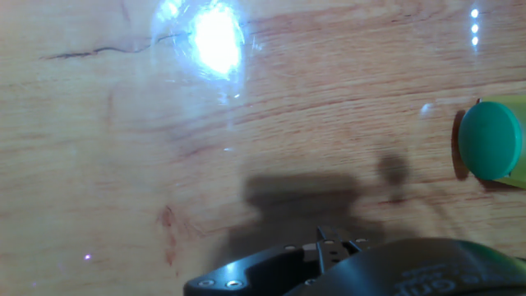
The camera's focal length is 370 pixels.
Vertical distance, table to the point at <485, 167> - 1.9 in.
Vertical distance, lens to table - 12.2 in.
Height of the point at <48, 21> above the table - 0.0 in.
